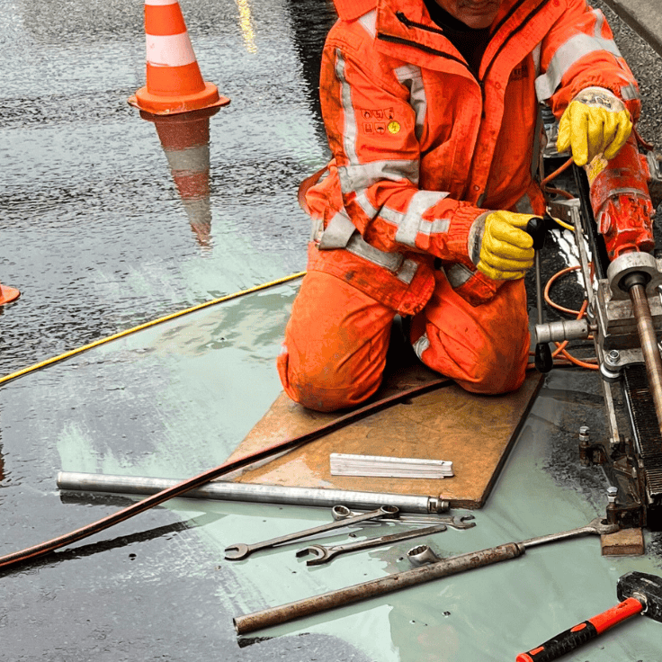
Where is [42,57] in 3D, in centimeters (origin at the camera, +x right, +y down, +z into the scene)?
(-160, -152, 723)

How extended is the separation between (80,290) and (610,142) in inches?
85.4

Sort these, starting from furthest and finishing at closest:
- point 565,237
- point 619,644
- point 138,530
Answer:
point 565,237 > point 138,530 > point 619,644

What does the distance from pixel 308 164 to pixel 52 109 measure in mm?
1582

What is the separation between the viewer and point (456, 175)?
11.8 feet

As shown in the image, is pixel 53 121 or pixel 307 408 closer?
pixel 307 408

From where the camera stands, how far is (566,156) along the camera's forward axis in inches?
180

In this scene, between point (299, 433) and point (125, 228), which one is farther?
point (125, 228)

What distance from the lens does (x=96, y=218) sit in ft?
17.1

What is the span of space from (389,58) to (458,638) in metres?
1.54

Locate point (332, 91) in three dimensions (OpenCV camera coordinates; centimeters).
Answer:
(0, -67, 361)

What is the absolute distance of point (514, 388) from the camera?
378 centimetres

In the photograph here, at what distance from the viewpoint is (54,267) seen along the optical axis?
483cm

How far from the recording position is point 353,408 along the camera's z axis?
149 inches

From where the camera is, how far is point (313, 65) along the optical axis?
684 centimetres

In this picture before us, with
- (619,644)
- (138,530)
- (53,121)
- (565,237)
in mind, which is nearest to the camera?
(619,644)

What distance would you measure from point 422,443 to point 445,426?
11 centimetres

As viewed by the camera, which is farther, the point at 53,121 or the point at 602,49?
the point at 53,121

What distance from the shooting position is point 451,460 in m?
3.47

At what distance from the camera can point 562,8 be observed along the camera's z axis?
3540mm

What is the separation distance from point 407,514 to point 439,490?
0.11 meters

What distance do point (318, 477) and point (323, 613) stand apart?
57 cm

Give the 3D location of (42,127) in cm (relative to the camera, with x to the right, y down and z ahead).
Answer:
(-138, -97, 622)
